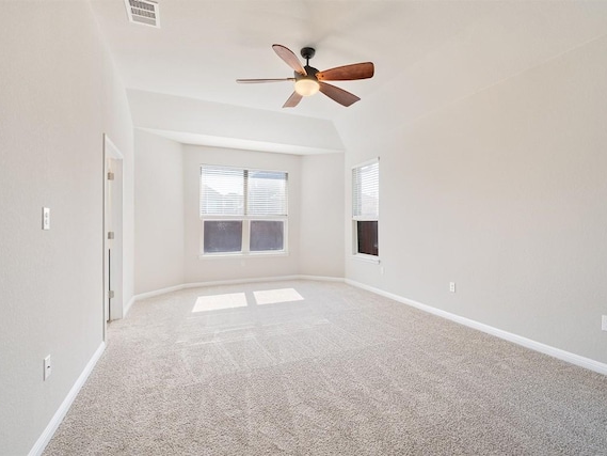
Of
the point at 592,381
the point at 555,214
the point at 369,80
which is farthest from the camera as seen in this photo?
the point at 369,80

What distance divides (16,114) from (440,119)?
152 inches

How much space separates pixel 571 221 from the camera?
244 cm

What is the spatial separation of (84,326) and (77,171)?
1163 millimetres

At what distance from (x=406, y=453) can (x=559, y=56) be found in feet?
10.5

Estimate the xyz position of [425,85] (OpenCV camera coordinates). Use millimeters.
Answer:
(1456, -1694, 3559)

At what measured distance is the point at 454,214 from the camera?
3.53 metres

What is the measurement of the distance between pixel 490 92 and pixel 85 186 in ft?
12.6

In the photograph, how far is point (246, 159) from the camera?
5.84 meters

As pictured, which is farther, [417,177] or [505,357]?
[417,177]

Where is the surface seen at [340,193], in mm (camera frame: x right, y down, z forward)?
(741, -672, 5902)

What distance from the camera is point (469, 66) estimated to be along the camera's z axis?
3.04m

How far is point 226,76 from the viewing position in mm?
3703

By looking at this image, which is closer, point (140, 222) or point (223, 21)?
point (223, 21)

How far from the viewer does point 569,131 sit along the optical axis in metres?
2.43

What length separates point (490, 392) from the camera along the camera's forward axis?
204cm

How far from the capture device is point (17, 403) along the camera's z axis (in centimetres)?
141

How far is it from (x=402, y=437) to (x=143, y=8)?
3624mm

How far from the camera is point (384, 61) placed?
3354mm

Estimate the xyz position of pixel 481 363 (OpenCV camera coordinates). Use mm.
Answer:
(1481, 1124, 2463)

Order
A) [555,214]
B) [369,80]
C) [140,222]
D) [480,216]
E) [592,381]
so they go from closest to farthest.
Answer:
[592,381]
[555,214]
[480,216]
[369,80]
[140,222]

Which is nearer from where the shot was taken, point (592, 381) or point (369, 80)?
point (592, 381)

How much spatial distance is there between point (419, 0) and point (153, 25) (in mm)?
2327
